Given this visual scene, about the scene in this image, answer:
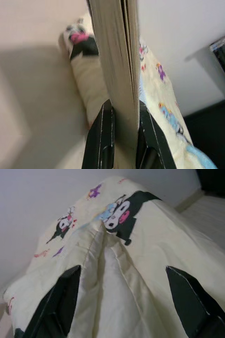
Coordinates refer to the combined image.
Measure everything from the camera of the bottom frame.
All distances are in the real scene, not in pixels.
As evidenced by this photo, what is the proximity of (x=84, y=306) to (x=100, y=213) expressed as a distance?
457 millimetres

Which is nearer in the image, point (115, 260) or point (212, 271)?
point (212, 271)

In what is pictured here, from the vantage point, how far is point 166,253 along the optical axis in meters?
0.22

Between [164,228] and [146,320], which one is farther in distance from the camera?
[164,228]

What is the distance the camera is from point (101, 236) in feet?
0.93

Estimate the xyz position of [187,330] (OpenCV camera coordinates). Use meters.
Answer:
(0.044, 0.046, 0.082)

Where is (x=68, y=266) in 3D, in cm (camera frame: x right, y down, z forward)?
(-6.3, 2.3, 21.0)

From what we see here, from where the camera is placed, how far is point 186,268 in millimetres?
183

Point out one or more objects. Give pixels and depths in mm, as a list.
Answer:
- quilt [119,257]: 249 mm

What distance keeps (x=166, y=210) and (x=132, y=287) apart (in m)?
0.17

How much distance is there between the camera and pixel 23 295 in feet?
1.09

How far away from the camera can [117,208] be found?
0.47 metres

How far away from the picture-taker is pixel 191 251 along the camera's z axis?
0.19 meters

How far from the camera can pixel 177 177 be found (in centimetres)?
91.4

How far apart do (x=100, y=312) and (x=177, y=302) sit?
0.321 ft

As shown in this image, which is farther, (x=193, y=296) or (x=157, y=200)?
(x=157, y=200)

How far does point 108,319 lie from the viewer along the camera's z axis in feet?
0.50

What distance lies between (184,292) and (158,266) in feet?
0.43
